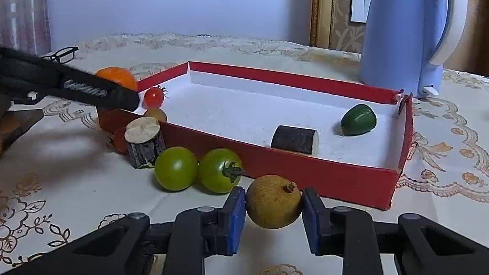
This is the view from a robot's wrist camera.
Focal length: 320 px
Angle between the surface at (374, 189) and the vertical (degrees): 1°
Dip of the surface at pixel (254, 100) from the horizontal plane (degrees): 2°
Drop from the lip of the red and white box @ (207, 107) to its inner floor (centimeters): 3.2 centimeters
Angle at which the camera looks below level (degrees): 28°
